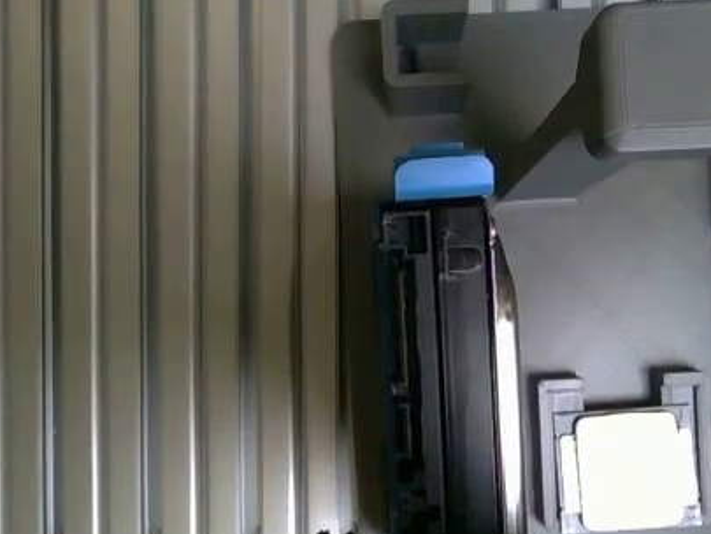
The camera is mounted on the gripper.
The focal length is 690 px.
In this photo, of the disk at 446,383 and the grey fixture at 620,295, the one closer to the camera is the disk.
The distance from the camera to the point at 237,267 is 28 centimeters.
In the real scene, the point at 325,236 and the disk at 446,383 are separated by 16 centimeters, point to point.
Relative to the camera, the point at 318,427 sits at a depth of 28 centimeters.
